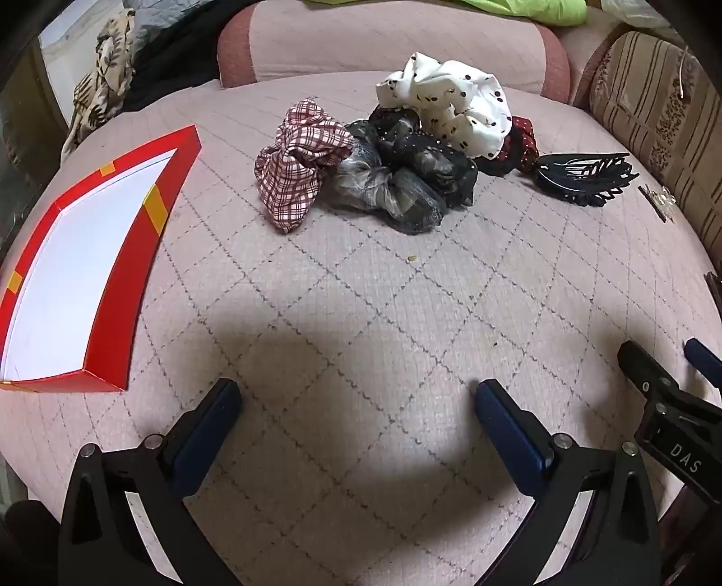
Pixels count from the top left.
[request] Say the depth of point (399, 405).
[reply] 10.5 cm
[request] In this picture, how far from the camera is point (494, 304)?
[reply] 13.0 cm
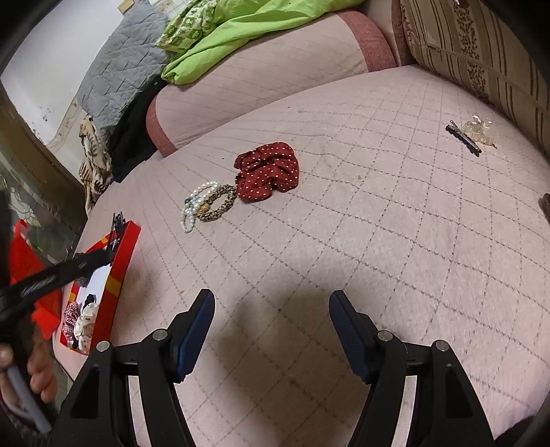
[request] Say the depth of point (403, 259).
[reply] 13.4 cm
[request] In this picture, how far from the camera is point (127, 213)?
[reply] 45.3 cm
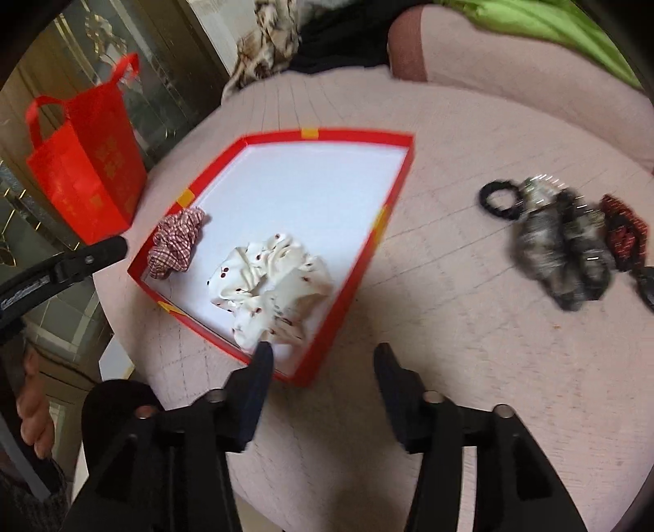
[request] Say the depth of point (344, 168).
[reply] 25.2 cm
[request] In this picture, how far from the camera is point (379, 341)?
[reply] 16.0 cm
